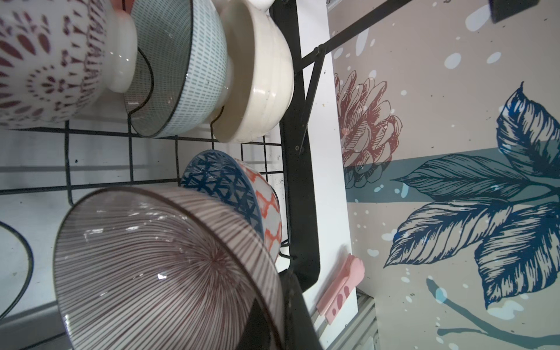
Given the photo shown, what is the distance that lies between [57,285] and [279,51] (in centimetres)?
18.2

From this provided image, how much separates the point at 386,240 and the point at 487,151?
0.237 meters

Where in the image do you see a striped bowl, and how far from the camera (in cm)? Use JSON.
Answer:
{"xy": [151, 257], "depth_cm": 11.8}

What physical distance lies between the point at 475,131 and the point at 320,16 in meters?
0.361

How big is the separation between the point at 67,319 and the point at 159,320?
0.137ft

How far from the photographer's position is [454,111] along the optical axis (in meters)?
0.347

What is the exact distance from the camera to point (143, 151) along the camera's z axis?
18.1 centimetres

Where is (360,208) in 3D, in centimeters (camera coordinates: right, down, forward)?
(20.2, 8.5, 48.8)

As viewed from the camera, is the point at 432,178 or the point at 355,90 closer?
the point at 432,178

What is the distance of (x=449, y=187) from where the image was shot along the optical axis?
1.176 ft

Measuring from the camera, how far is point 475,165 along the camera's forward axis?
0.332m

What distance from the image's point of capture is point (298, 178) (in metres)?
0.249

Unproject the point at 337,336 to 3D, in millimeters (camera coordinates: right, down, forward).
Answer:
(110, 287, 367)

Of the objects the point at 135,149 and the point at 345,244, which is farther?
the point at 345,244

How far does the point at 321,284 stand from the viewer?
1.139 feet

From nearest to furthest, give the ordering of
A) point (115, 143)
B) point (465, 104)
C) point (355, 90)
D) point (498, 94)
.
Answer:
point (115, 143)
point (498, 94)
point (465, 104)
point (355, 90)

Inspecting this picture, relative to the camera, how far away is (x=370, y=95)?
457 mm

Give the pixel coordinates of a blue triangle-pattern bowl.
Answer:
[218,178]

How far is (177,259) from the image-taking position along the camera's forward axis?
4.92 inches
